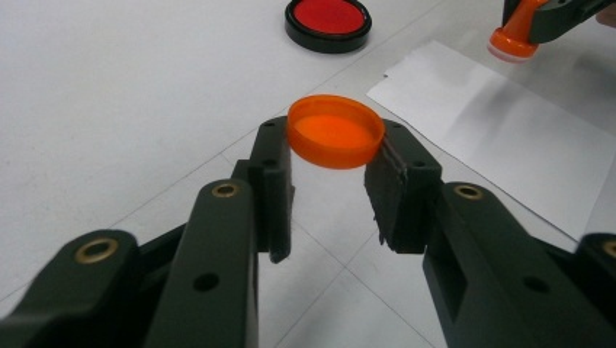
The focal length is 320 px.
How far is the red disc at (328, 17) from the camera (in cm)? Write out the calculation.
Physical size ≈ 5.3 cm
Edges: (297, 17), (363, 17)
Size in pixels = 363 - 297 = 66 px
Depth = focal length · physical size / size in pixels = 320 · 5.3 / 66 = 25.7 cm
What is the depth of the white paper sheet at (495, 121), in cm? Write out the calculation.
Physical size ≈ 15.0 cm
Edges: (404, 60), (599, 191)
Size in pixels = √((599 - 404)² + (191 - 60)²) = 235 px
Depth = focal length · physical size / size in pixels = 320 · 15.0 / 235 = 20.4 cm
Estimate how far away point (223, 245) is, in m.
0.06
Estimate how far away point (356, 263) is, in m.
0.15
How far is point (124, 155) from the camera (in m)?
0.17
